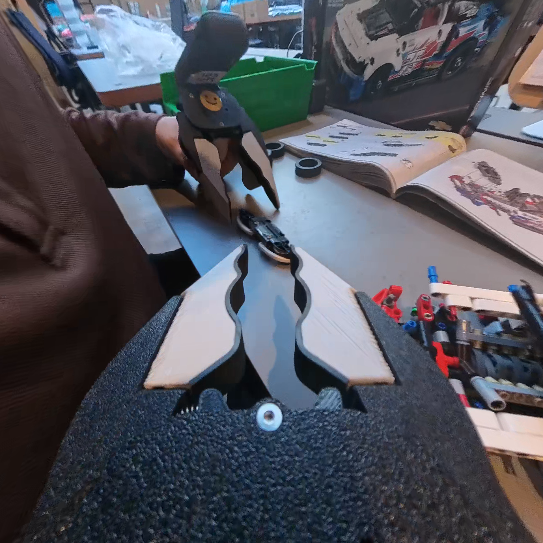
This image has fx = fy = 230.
The camera sees the surface at (155, 249) at a depth of 129.6 cm.
Measured from the camera, the surface at (318, 342) is 7.5 cm away.
The camera is separated from the surface at (108, 6) by 64.0 cm.
In this photo, of the surface at (264, 4) and the surface at (188, 43), the more distant one is the surface at (264, 4).
Straight-line distance, the surface at (264, 4) to the surface at (188, 43): 335.0 cm.
The photo places the surface at (524, 419) at a depth of 11.0 cm.
From the viewpoint of this photo, the surface at (159, 365) is 6.7 cm away.
